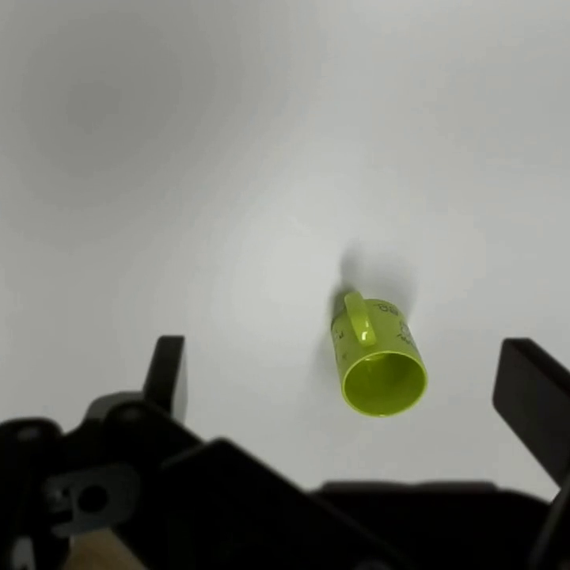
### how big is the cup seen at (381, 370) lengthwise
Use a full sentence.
The longest measurement of the cup seen at (381, 370) is around 0.123 metres.

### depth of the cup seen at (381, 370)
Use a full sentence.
The distance between the lens and the cup seen at (381, 370) is 0.643 metres.

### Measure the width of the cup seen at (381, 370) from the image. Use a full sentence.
The cup seen at (381, 370) measures 0.079 metres across.

